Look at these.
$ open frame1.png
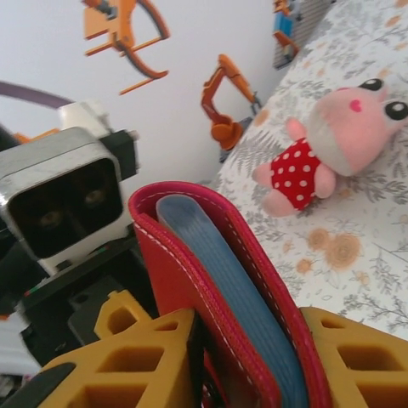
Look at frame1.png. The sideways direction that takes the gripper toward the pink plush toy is right.
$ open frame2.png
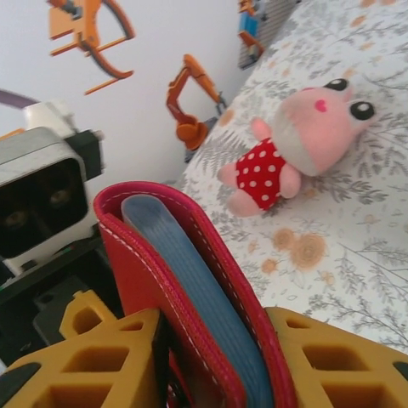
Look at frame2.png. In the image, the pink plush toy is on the right.
